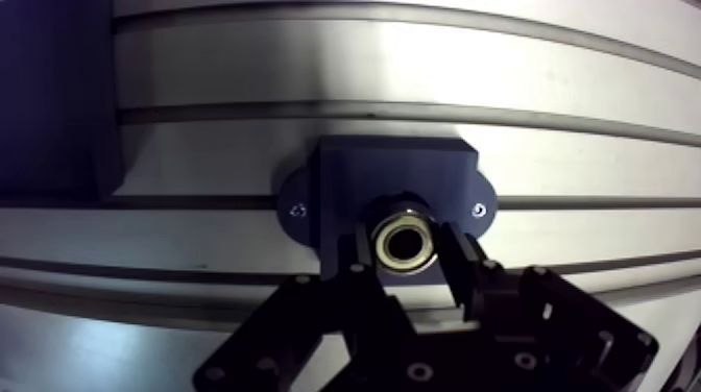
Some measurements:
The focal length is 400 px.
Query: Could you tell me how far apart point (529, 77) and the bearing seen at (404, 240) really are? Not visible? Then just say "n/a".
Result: About 11.0 cm apart.
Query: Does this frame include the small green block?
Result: No
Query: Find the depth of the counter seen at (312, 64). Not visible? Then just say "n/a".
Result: It's 18.4 cm away.
